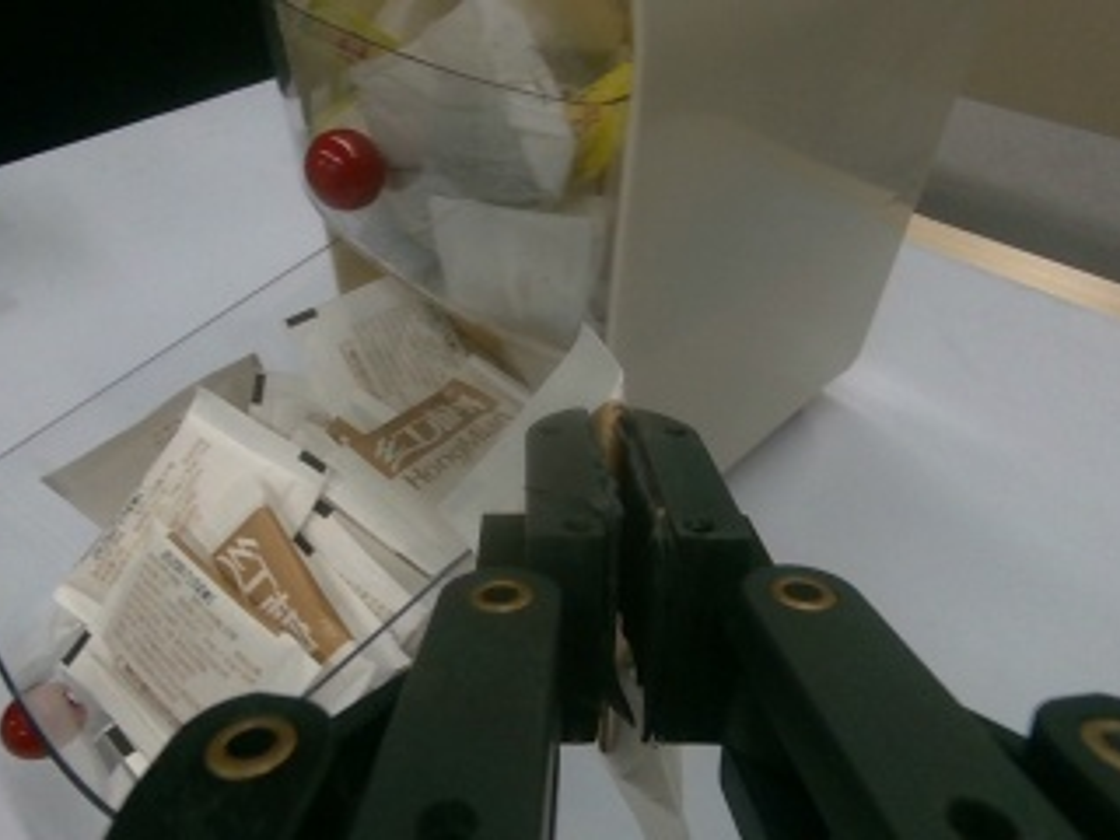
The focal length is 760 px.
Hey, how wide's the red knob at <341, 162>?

It measures about 1.6 centimeters.

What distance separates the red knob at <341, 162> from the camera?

The depth is 16.0 centimeters.

